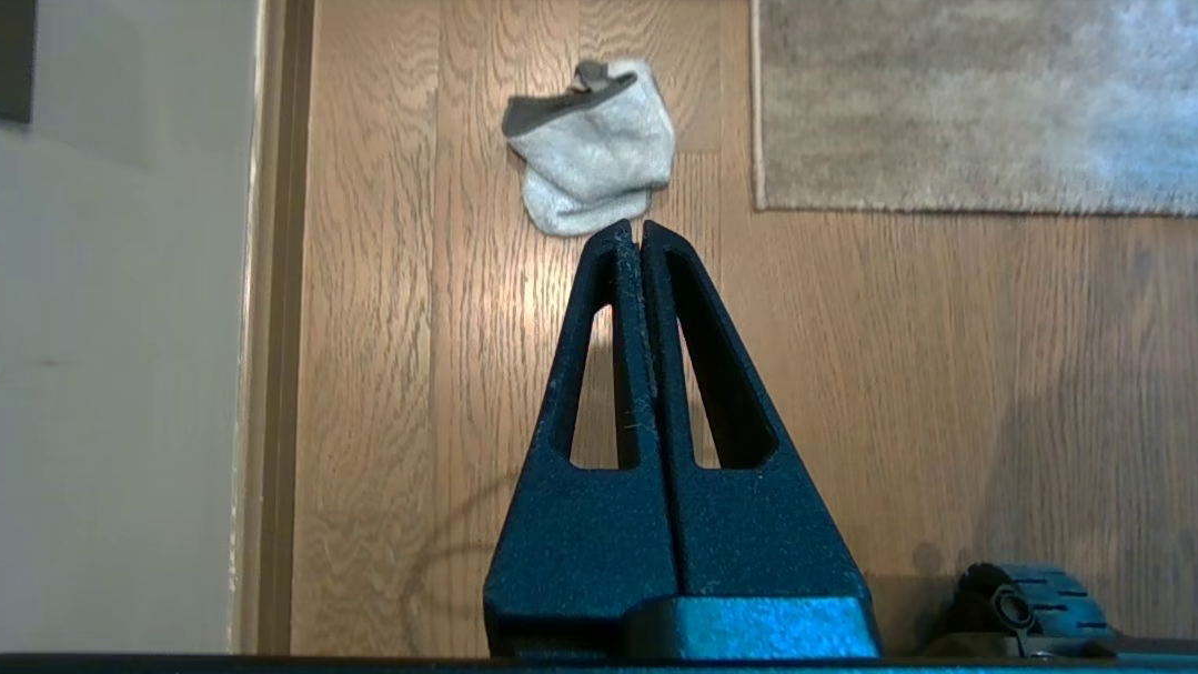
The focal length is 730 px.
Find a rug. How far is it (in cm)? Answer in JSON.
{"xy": [1020, 22], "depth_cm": 63.5}
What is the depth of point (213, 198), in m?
0.51
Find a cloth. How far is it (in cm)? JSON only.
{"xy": [591, 139], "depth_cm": 58.6}
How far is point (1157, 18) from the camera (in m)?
0.63
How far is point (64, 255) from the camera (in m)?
0.36
